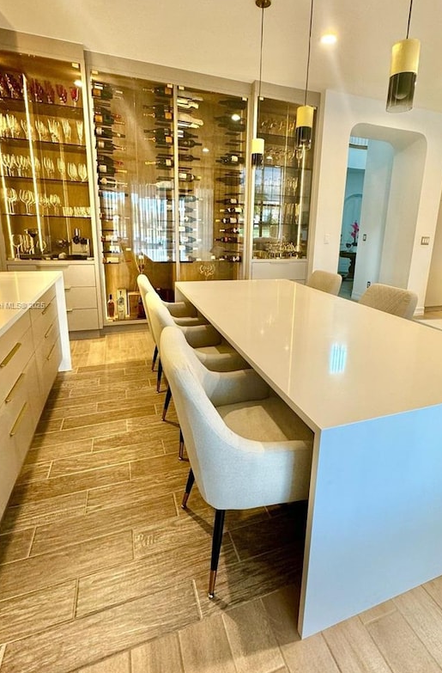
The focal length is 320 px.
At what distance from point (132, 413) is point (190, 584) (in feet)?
3.71

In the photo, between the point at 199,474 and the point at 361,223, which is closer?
the point at 199,474

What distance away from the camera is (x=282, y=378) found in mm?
1070

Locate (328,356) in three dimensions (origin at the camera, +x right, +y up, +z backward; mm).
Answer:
(401, -64, -1257)

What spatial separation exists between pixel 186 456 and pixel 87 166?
2.92 metres

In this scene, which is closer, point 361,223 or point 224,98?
point 224,98

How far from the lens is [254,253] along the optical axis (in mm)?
4091

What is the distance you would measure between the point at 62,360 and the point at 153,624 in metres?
2.08

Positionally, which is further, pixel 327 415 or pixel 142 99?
pixel 142 99

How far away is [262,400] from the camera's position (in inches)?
58.9

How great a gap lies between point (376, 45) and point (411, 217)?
99.7 inches

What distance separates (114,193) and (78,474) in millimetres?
2947

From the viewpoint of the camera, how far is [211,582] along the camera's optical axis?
1.20 meters

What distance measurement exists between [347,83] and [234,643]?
4652 mm

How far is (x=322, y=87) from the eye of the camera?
140 inches

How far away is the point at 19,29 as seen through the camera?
2485 mm

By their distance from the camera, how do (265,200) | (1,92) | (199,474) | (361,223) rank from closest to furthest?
(199,474)
(1,92)
(265,200)
(361,223)

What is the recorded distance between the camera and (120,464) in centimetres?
178

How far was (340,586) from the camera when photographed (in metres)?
1.09

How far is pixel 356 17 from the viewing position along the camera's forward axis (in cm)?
232

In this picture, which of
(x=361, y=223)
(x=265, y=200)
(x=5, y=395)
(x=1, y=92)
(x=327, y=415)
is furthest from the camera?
(x=361, y=223)

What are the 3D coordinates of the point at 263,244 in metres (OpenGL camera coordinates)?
(0.55, 1.22, -4.16)

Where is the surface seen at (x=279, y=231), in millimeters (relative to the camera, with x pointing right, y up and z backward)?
(766, 1416, -4222)
